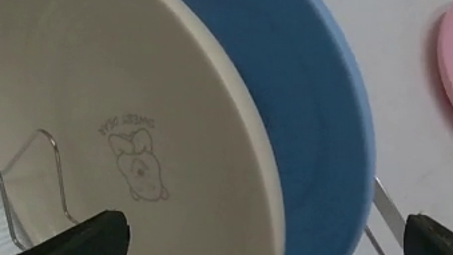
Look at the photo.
### How much does the wrist need to advance for the fingertips to be even with the light blue plate seen at 278,31?
9.8 centimeters

### Should the TCP slide left or right to align with the cream-white plate seen at 91,55?
left

### Along the viewing direction, how far away is the cream-white plate seen at 91,55?
21.7 centimeters

### How far laterally do the gripper fingers have to travel to be aligned with the light blue plate seen at 278,31?
right: 0.4 centimeters

